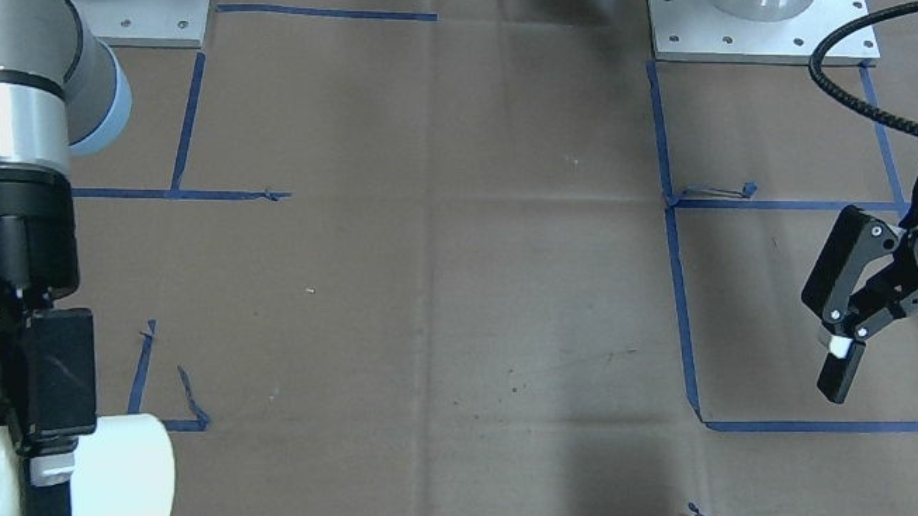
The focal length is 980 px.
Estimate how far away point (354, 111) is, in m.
1.025
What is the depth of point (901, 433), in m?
0.871
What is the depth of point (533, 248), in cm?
94.7
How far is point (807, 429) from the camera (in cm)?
86.9
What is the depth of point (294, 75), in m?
1.039
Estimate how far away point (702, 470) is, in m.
0.844
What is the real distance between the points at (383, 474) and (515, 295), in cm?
20.9
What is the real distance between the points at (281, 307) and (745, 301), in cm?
43.7
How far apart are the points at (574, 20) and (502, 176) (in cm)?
22.9
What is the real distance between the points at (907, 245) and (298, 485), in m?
0.531
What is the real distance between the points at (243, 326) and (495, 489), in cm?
27.5
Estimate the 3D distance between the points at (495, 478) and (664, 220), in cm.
31.7
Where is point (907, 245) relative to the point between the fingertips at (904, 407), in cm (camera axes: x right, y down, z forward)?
-1.6, -8.9, -4.4
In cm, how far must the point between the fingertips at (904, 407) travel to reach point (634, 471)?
32.6
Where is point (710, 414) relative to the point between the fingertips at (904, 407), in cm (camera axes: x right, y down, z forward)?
-4.0, 4.8, 32.4
